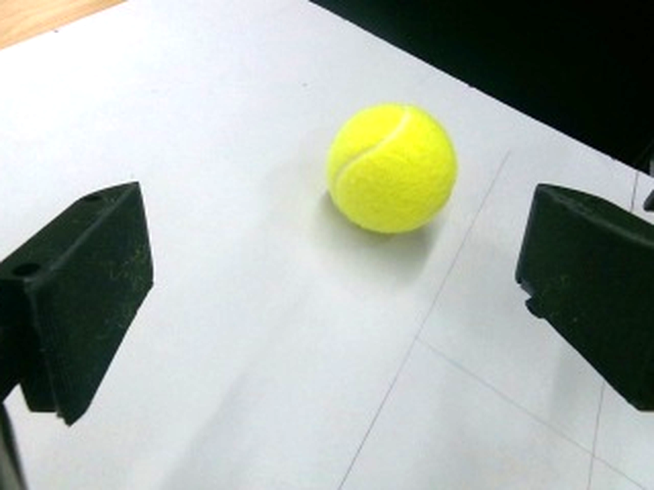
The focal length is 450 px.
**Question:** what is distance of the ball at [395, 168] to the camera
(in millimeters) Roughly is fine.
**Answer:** 205 mm

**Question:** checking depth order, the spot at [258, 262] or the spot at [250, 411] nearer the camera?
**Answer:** the spot at [250, 411]

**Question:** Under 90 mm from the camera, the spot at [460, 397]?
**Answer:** no

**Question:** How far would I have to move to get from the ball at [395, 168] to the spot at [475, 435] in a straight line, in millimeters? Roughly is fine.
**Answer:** 124 mm

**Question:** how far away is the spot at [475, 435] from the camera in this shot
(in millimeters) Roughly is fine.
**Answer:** 196 mm

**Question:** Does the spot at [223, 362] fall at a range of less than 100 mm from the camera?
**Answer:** no

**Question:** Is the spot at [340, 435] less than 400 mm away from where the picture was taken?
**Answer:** yes

